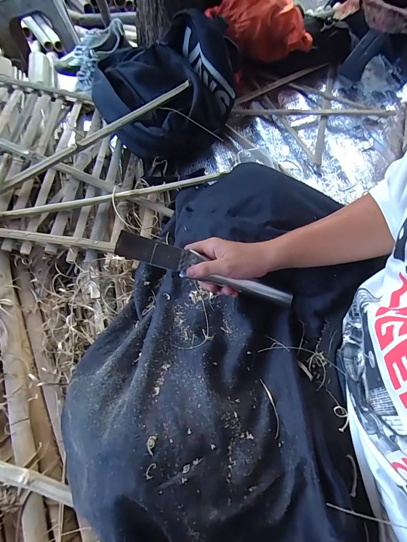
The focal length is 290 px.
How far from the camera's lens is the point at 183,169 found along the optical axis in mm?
748

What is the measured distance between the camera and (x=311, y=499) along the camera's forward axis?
0.291 metres

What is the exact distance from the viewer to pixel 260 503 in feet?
0.981

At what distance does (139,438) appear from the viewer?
0.309m

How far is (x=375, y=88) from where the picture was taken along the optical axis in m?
0.942

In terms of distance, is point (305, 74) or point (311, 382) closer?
point (311, 382)

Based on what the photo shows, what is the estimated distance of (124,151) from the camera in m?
0.763

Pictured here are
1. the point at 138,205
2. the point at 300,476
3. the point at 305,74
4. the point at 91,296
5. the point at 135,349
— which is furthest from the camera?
the point at 305,74

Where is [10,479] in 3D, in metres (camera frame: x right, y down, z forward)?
(-0.270, 0.291, 0.399)

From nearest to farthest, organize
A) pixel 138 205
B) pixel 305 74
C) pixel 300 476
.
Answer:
pixel 300 476
pixel 138 205
pixel 305 74

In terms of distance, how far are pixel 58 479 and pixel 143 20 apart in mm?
1244

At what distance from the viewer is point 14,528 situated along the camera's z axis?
0.396 m

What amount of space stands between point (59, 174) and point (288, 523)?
770 mm

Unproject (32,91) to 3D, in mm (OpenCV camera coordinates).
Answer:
(-468, -494, 785)

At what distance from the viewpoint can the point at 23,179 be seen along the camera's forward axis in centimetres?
61.9

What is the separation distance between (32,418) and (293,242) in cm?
48.1

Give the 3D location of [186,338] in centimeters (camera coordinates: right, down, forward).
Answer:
(-2.6, 10.0, 42.2)

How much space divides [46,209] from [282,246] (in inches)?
18.73

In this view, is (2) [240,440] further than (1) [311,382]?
No

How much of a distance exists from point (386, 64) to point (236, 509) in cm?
136.3

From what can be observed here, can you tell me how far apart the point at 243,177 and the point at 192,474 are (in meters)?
0.447

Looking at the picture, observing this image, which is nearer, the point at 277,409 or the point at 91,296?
the point at 277,409

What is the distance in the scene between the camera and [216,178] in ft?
2.219
